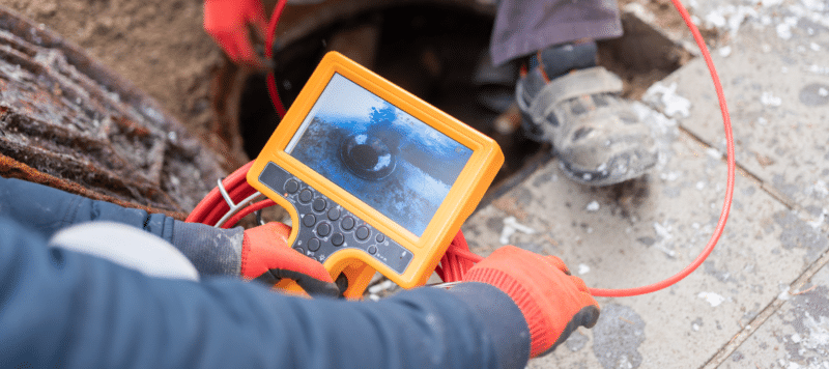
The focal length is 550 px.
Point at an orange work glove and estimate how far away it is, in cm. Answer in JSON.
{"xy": [539, 293], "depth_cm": 48.7}
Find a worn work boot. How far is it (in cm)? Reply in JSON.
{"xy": [583, 116], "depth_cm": 69.5}
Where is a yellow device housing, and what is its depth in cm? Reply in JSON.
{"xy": [373, 176], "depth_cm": 55.6}
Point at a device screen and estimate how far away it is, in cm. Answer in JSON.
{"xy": [378, 152], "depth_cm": 55.8}
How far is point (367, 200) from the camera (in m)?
0.550
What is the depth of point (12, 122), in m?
0.539
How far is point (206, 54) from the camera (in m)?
0.934
